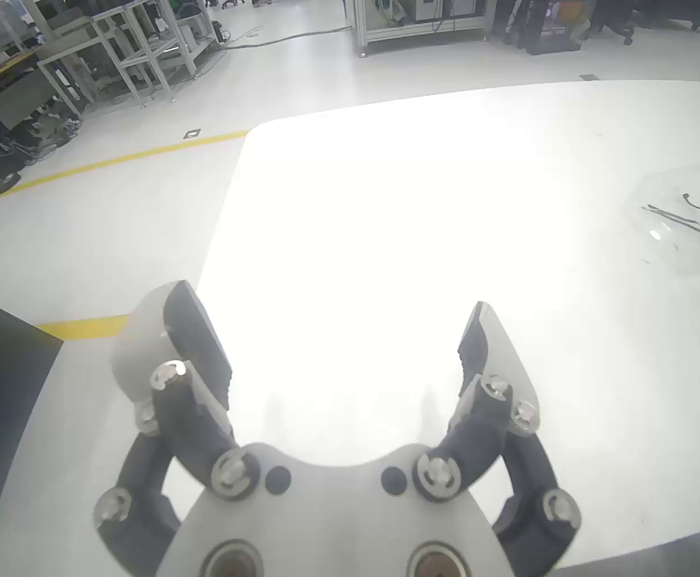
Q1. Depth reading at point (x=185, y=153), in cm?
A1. About 196.7 cm

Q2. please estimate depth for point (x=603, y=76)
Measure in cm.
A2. About 190.4 cm

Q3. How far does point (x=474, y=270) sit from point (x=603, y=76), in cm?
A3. About 288.7 cm

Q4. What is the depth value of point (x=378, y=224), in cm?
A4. About 30.3 cm

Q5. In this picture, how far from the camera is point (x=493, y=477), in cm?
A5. About 16.6 cm

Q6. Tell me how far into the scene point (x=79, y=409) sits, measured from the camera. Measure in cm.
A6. About 97.8 cm

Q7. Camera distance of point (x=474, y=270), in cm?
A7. About 25.7 cm

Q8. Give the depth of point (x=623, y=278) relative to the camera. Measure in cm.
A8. About 23.7 cm

